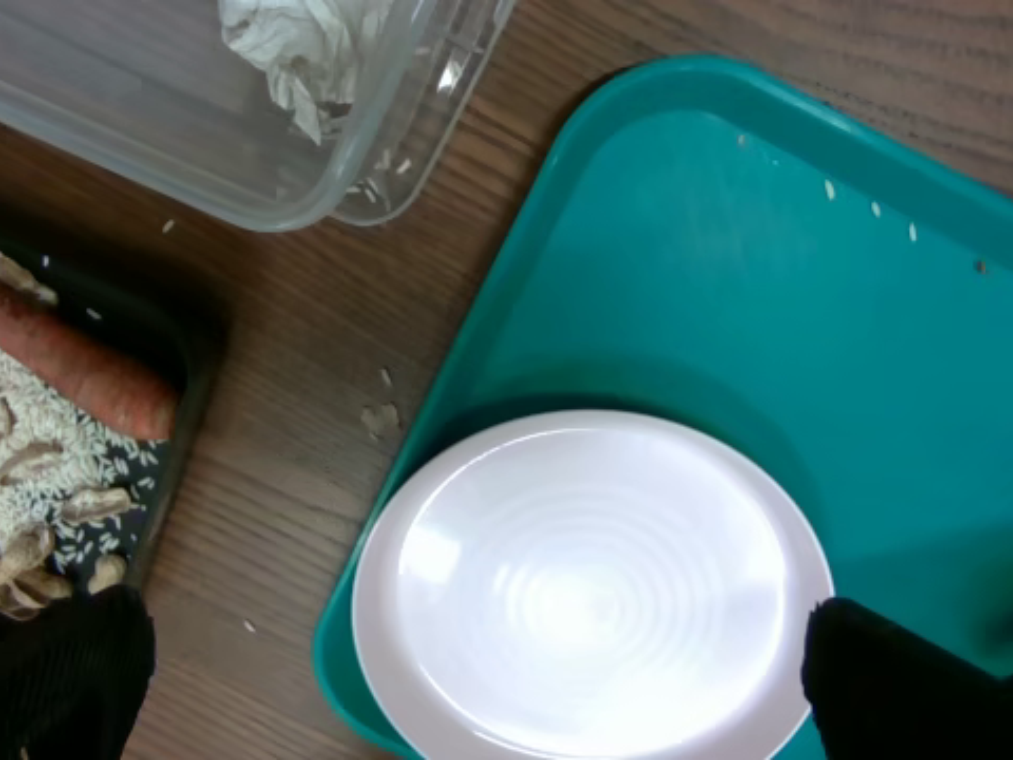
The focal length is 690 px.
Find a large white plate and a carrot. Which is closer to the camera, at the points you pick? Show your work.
Large white plate: pixel (594, 581), depth: about 28.6 cm
Carrot: pixel (102, 378), depth: about 25.1 cm
Comparison: 25.1 < 28.6
Closer to the camera: carrot
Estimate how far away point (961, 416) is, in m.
0.26
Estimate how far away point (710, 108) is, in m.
0.23
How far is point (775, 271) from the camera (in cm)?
24.7
